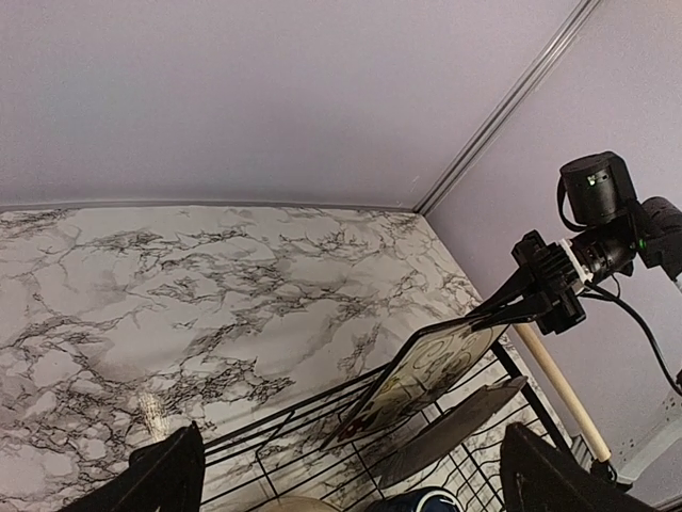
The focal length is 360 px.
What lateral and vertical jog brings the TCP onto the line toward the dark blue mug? Right by 0.080 m / down by 0.248 m.
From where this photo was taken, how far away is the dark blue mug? 0.297 m.
